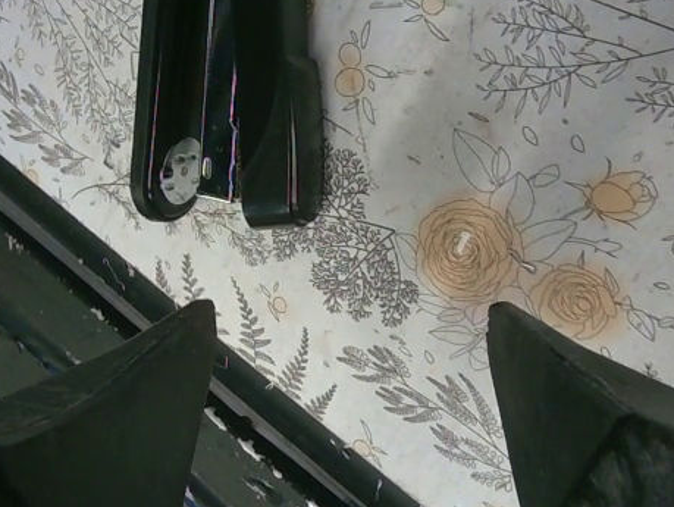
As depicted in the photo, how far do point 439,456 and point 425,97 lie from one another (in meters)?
0.144

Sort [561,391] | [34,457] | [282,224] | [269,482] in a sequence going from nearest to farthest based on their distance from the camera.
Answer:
[34,457]
[561,391]
[282,224]
[269,482]

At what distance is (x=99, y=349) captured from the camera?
0.332 meters

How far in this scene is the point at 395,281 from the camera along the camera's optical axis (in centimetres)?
22.9

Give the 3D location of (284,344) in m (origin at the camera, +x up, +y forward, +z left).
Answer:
(-0.042, 0.265, 0.024)

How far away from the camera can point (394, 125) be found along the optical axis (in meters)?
0.215

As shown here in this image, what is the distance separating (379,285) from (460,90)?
0.082 meters

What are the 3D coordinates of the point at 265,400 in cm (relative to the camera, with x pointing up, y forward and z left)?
(-7.2, 28.4, 3.5)

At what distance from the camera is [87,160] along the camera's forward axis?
0.992ft

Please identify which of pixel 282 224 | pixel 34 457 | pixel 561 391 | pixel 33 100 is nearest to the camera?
pixel 34 457

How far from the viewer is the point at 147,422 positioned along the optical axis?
103 mm

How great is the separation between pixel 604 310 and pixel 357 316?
0.315 ft

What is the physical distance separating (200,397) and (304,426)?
149mm

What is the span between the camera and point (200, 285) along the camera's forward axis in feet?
0.926

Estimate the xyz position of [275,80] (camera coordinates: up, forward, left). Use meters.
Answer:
(0.062, 0.205, 0.022)

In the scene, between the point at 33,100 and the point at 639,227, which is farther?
the point at 33,100

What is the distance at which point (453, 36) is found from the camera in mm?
197

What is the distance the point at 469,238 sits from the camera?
21.0 cm

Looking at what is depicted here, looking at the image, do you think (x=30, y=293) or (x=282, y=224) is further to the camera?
(x=30, y=293)

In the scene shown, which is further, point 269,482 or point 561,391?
point 269,482

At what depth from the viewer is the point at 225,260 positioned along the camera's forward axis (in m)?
0.271

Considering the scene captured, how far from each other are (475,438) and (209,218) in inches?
5.96

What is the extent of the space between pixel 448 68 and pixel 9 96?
0.837 feet
